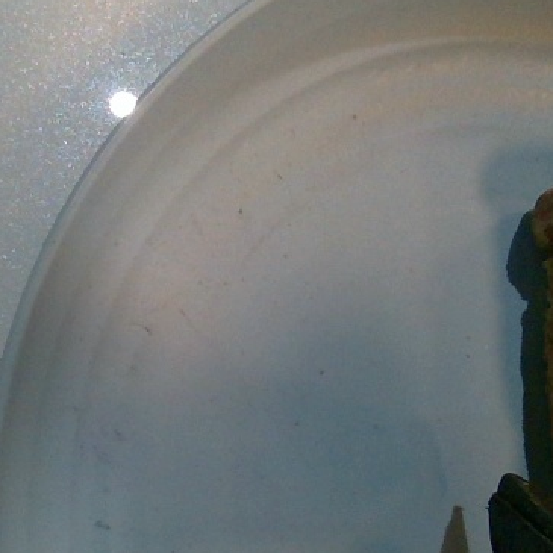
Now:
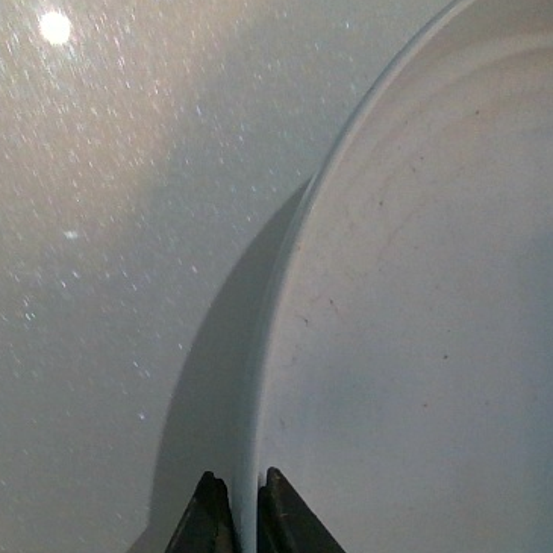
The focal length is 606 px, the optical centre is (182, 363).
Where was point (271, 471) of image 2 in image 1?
on the gripper
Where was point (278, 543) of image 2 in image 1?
on the gripper
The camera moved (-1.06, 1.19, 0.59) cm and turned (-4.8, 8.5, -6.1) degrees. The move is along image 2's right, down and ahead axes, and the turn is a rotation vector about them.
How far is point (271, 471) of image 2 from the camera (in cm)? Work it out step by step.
Same point in image 1: it moves with the camera, so can't triangulate
Depth ~ 9.3 cm
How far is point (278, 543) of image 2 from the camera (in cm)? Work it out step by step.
Same point in image 1: it moves with the camera, so can't triangulate
Depth ~ 8.0 cm
